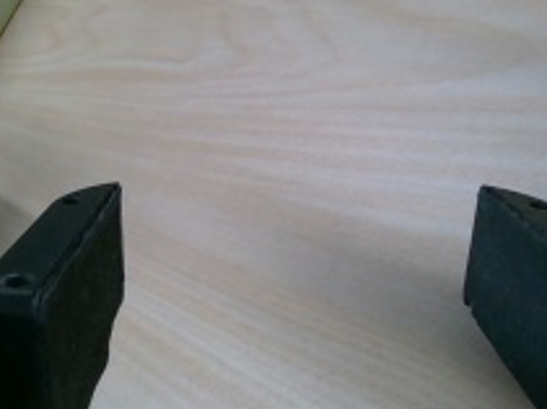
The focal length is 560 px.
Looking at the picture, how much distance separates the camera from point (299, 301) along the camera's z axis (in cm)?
14.8

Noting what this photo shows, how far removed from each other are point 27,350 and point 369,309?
8.7cm

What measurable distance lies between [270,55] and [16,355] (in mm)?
144

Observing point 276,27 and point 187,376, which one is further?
point 276,27

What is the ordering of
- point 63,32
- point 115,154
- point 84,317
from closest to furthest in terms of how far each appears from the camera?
point 84,317 → point 115,154 → point 63,32

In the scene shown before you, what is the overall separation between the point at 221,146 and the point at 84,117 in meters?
0.091

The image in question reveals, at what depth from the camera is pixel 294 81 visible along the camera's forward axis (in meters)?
0.178

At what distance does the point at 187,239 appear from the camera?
179 mm

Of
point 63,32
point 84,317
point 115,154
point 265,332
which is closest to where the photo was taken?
point 84,317

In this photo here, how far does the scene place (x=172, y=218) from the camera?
0.187 m

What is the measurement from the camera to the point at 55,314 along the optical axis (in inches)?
2.70

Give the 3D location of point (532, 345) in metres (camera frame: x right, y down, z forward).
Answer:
(0.037, 0.020, 0.083)

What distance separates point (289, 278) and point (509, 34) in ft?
0.273

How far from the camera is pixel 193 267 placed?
173 millimetres

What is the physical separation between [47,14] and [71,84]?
3.08 inches

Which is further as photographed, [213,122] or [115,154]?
[115,154]

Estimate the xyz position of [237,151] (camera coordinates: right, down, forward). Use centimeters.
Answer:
(-1.2, -1.7, 18.1)

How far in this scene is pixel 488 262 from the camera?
95mm

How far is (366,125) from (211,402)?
0.086 metres

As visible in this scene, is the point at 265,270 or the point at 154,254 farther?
the point at 154,254

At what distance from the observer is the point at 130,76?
0.234 m

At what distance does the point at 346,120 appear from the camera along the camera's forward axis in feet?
0.527

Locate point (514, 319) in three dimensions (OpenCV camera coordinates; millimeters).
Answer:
(36, 17, 87)
